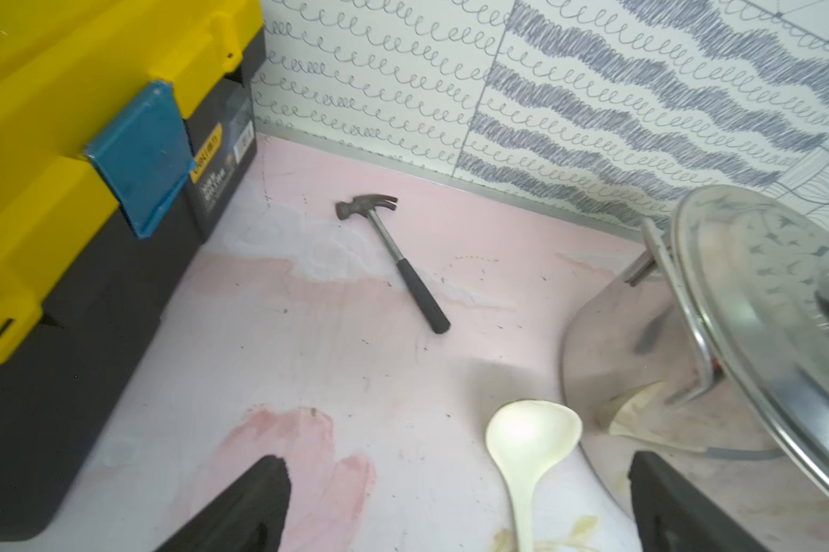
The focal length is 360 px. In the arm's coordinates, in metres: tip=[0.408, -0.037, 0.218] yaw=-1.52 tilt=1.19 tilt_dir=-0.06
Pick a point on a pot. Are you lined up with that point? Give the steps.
Pot: at (748, 360)
Spot straight below the gripper: (380, 547)
Offset right in the image ≈ 0.173 m
Offset up in the image ≈ 0.069 m
Image right, in the arm's axes = (cos(yaw), sin(yaw)) = (cos(-1.52), sin(-1.52)) = (0.051, -0.999)
Image up, in the arm's axes = (-sin(yaw), cos(yaw)) = (0.999, 0.051)
Move = offset right × image right + offset up × image up = 0.173 × (0.051, -0.999) + 0.069 × (0.999, 0.051) = (0.078, -0.169) m
Target = tip + move = (0.408, -0.037) + (0.078, -0.169) = (0.486, -0.206) m
Distance to move = √(0.078² + (-0.169)²) = 0.186 m
Lined up (within 0.02 m)? 0.186 ≥ 0.02, so no
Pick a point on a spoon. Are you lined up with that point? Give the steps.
Spoon: at (534, 431)
Spot straight below the gripper: (380, 547)
Offset right in the image ≈ 0.114 m
Offset up in the image ≈ 0.074 m
Image right, in the arm's axes = (cos(yaw), sin(yaw)) = (cos(-1.52), sin(-1.52)) = (0.051, -0.999)
Image up, in the arm's axes = (-sin(yaw), cos(yaw)) = (0.999, 0.051)
Move = offset right × image right + offset up × image up = 0.114 × (0.051, -0.999) + 0.074 × (0.999, 0.051) = (0.080, -0.110) m
Target = tip + move = (0.408, -0.037) + (0.080, -0.110) = (0.488, -0.147) m
Distance to move = √(0.080² + (-0.110)²) = 0.136 m
Lined up (within 0.02 m)? 0.136 ≥ 0.02, so no
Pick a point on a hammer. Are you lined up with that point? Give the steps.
Hammer: at (364, 204)
Spot straight below the gripper: (380, 547)
Offset right in the image ≈ -0.059 m
Offset up in the image ≈ 0.274 m
Image right, in the arm's axes = (cos(yaw), sin(yaw)) = (cos(-1.52), sin(-1.52)) = (0.051, -0.999)
Image up, in the arm's axes = (-sin(yaw), cos(yaw)) = (0.999, 0.051)
Move = offset right × image right + offset up × image up = -0.059 × (0.051, -0.999) + 0.274 × (0.999, 0.051) = (0.271, 0.073) m
Target = tip + move = (0.408, -0.037) + (0.271, 0.073) = (0.679, 0.036) m
Distance to move = √(0.271² + 0.073²) = 0.281 m
Lined up (within 0.02 m)? 0.281 ≥ 0.02, so no
